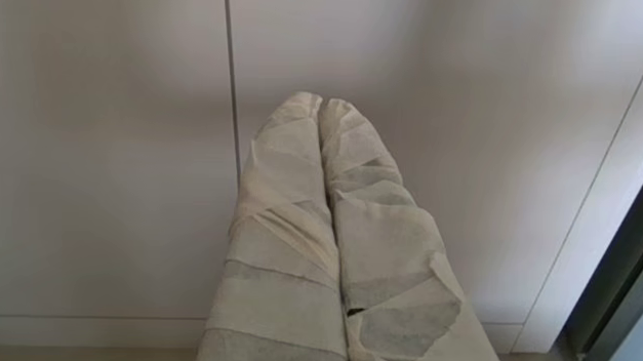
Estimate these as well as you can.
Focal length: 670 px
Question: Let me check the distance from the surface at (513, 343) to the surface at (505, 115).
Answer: About 532 mm

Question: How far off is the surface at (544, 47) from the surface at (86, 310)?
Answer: About 744 mm

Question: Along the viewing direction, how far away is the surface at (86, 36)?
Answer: About 649 mm

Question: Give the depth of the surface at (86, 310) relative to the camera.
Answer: About 1008 mm

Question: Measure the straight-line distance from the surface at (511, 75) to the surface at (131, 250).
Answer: About 540 mm

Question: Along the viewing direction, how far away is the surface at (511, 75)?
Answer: About 733 mm

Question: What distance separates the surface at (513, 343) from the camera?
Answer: About 1163 mm

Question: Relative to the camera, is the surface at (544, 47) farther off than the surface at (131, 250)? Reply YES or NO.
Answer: NO

